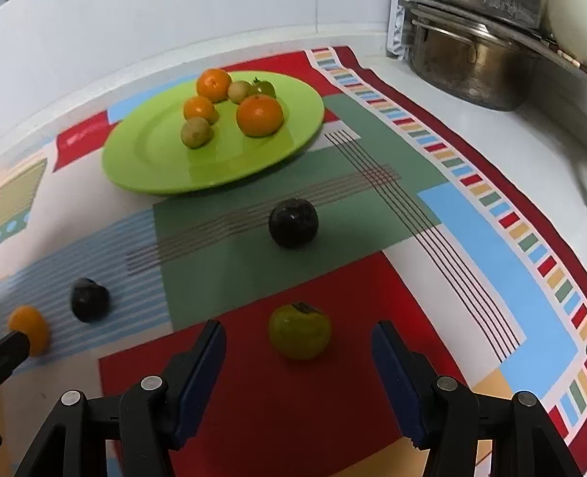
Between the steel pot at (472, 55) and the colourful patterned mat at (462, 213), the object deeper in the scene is the steel pot.
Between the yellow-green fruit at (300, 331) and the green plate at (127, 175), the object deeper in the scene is the green plate.
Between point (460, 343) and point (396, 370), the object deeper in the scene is point (460, 343).
